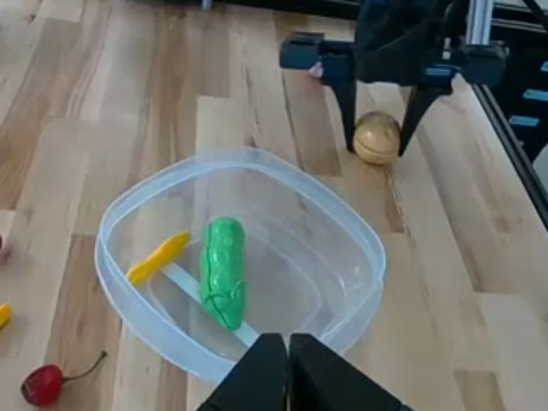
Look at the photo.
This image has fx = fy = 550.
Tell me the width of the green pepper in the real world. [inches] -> 1.1
